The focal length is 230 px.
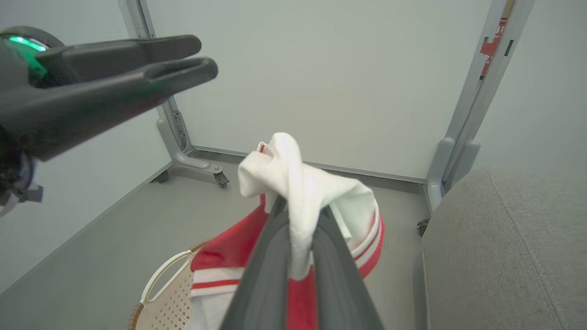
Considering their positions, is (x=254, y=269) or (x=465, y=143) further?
(x=465, y=143)

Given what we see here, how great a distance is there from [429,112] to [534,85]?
0.770 feet

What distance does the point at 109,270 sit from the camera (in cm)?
59.6

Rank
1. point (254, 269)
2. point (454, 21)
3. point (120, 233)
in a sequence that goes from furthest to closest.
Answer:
point (120, 233)
point (454, 21)
point (254, 269)

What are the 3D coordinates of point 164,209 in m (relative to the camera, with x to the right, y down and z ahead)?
(-0.446, 0.157, 0.781)

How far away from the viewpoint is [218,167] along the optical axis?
84.6cm

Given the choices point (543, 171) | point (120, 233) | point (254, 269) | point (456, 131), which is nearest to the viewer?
point (254, 269)

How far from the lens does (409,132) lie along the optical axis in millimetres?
673

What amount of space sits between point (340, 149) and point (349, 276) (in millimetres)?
734

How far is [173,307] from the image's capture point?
0.436m

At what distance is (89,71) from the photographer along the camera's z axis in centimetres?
12.4

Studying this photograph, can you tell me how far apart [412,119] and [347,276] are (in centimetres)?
69.8

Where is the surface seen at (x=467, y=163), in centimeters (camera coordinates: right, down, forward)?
(51.4, -0.3, 65.1)

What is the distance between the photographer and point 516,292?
8.72 inches

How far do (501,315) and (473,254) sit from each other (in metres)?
0.086

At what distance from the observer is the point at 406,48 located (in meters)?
0.564

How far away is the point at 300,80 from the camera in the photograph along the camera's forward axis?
690 mm

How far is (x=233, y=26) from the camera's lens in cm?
66.0

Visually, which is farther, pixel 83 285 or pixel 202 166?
pixel 202 166

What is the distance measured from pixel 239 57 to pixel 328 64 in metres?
0.282

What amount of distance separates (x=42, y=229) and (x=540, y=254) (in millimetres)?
925

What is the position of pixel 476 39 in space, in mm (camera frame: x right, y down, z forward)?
(433, -295, 511)

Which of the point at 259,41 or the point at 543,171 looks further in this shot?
the point at 259,41
